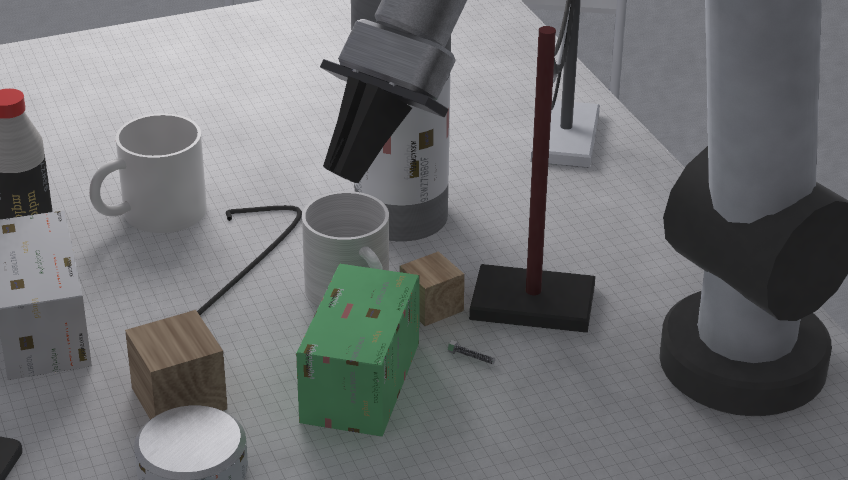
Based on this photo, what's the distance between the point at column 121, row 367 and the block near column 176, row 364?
approx. 0.11 m
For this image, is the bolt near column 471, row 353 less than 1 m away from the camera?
nope
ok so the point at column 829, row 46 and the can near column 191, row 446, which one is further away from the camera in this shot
the point at column 829, row 46
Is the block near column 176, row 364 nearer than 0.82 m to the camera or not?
nope
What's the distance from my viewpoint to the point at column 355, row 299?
approx. 1.40 m
